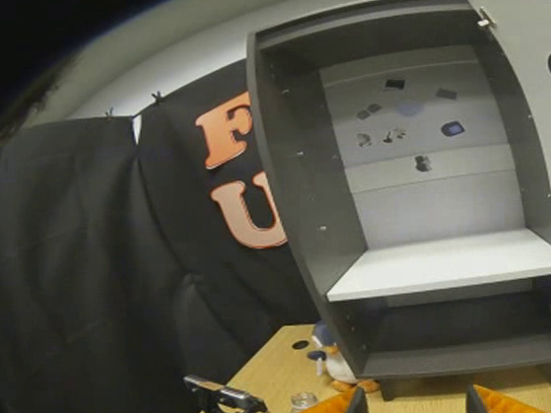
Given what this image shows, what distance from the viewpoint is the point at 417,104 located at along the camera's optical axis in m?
0.687

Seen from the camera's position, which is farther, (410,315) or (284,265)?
(284,265)

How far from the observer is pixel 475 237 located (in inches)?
24.06

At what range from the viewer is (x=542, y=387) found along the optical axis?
0.318 metres

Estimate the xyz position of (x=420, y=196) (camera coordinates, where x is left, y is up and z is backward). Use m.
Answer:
(-0.345, 0.035, -0.704)

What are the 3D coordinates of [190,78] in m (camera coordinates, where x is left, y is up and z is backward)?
(0.422, 0.617, -1.226)

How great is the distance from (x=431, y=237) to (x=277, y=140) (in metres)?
0.483

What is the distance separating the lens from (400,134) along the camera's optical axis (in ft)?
2.332

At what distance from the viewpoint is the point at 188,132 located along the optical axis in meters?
1.222

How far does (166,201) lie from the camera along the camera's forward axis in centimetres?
125.1

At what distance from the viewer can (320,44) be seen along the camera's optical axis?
625mm

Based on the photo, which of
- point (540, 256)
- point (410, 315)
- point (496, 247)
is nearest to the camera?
point (540, 256)

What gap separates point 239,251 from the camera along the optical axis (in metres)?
1.190

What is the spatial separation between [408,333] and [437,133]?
55.0 cm

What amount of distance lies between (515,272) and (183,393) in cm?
137.2

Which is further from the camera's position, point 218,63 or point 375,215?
point 218,63

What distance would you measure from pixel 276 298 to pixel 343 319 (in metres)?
0.660

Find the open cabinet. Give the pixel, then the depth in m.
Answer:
(439,264), 0.509 m
